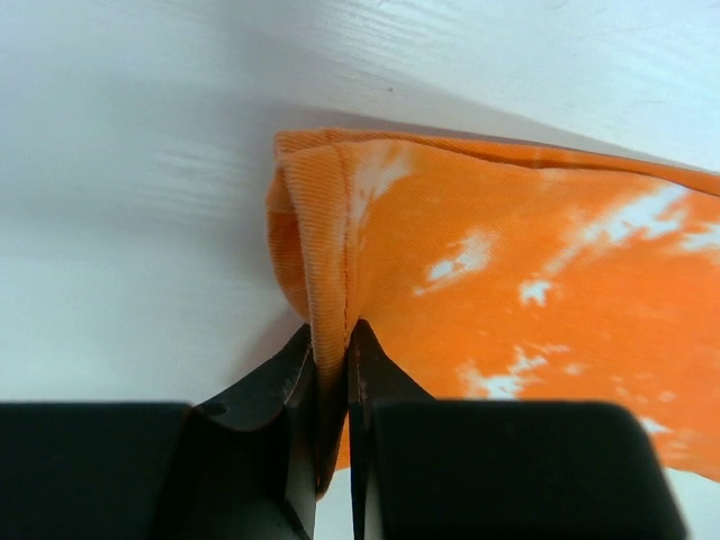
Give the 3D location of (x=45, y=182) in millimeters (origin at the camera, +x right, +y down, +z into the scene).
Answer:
(-95, -29, 133)

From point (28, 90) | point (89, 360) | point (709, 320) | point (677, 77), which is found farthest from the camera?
point (709, 320)

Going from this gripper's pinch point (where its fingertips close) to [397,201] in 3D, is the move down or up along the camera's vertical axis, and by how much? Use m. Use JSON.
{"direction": "up", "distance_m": 0.041}

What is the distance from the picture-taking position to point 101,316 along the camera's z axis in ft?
0.528

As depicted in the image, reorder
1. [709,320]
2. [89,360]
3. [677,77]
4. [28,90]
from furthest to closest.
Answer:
[709,320] > [89,360] > [677,77] > [28,90]

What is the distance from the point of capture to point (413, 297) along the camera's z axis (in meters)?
0.168

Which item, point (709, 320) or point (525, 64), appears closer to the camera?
point (525, 64)

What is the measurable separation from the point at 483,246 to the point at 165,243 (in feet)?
0.362

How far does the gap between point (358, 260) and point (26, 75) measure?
10.7 centimetres

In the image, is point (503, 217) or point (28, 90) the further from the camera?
point (503, 217)

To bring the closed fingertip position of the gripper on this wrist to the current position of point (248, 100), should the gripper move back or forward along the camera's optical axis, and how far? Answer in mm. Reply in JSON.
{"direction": "back", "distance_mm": 21}

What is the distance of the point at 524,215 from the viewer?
0.150 m

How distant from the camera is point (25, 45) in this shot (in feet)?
0.374

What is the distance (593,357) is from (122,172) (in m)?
0.202

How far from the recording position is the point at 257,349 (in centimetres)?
17.8

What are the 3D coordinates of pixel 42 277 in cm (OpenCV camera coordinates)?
(-10.8, 0.0, 15.0)

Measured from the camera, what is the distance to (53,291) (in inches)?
6.02

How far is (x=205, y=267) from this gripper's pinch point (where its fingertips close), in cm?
5.2

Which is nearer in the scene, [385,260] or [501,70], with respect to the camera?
[501,70]

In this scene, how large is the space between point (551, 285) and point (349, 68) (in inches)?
4.43

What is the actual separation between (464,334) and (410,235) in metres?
0.057

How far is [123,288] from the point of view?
156 mm

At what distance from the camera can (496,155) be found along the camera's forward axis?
140 millimetres

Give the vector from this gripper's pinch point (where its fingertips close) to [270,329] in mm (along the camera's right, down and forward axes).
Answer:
(-28, 3, 24)

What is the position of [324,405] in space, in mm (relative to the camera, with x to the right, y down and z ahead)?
(-8, 32, 111)

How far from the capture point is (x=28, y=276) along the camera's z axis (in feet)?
0.488

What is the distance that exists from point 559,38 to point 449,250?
72 millimetres
